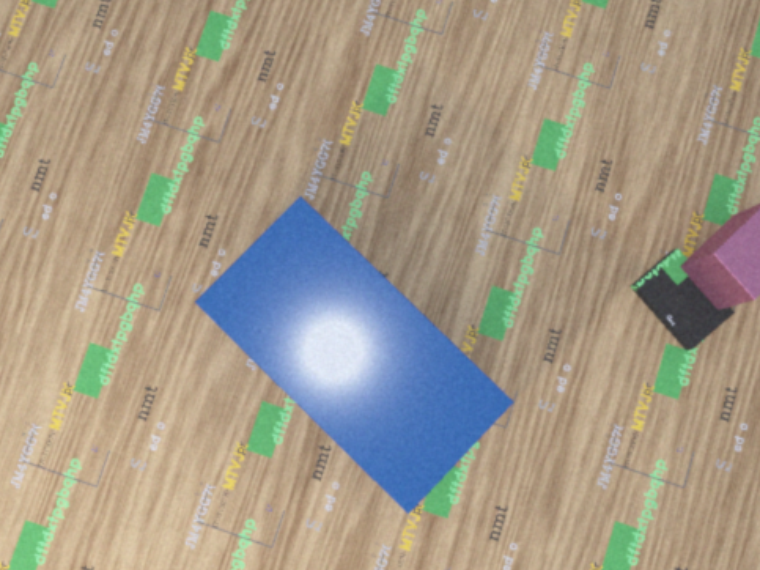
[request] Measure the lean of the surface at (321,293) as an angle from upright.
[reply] 90 degrees
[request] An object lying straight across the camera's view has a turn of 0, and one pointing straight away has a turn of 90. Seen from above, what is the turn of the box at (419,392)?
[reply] 44 degrees
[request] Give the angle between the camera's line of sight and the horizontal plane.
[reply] 83 degrees
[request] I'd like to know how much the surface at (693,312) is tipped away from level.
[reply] 0 degrees
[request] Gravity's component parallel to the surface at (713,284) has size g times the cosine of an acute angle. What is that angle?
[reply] 11 degrees
